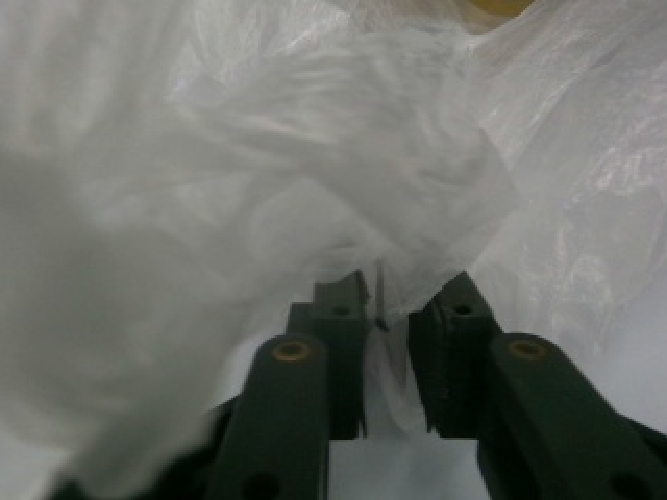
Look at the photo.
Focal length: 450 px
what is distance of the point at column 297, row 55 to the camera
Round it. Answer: Estimated at 15 cm.
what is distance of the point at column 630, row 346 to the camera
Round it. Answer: Estimated at 14 cm.
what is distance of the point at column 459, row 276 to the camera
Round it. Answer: Estimated at 9 cm.
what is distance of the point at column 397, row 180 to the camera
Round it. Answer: Estimated at 13 cm.
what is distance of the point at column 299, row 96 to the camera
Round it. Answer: Estimated at 14 cm.
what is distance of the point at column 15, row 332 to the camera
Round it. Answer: Estimated at 15 cm.
